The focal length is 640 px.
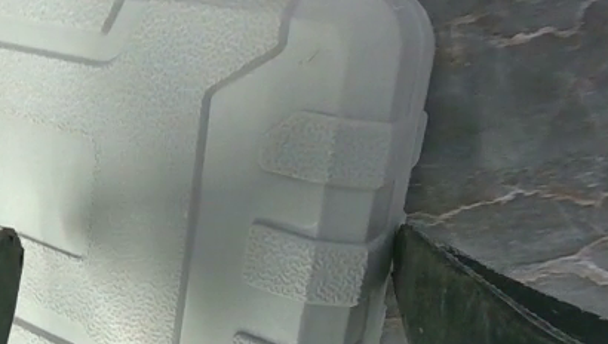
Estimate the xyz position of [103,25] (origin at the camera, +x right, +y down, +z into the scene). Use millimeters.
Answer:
(-46, -34, 142)

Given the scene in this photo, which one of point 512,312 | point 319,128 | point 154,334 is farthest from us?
point 154,334

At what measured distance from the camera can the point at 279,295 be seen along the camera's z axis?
13.5 centimetres

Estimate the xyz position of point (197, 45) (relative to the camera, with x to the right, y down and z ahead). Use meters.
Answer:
(-0.023, -0.027, 0.133)

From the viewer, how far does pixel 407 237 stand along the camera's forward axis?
5.70 inches

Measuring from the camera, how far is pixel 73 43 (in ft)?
0.477

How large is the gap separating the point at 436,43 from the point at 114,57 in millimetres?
79

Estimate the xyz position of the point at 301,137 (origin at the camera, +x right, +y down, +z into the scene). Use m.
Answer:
(-0.001, -0.007, 0.128)

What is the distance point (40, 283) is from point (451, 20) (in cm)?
12.4

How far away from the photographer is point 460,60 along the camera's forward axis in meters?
0.163

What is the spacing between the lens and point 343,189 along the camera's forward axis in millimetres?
128

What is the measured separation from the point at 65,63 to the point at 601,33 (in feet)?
0.401

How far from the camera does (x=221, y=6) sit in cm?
13.1

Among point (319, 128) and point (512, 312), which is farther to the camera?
point (319, 128)

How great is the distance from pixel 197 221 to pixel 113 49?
1.72 inches

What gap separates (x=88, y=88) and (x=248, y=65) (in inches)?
1.68

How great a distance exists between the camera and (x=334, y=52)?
12.4 cm

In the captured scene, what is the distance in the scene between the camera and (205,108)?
135mm

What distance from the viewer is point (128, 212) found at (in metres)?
0.147

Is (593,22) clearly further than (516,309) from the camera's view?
Yes

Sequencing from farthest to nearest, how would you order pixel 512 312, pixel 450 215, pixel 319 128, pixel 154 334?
pixel 450 215
pixel 154 334
pixel 319 128
pixel 512 312

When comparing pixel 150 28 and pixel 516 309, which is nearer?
pixel 516 309

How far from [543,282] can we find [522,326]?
7.7 cm
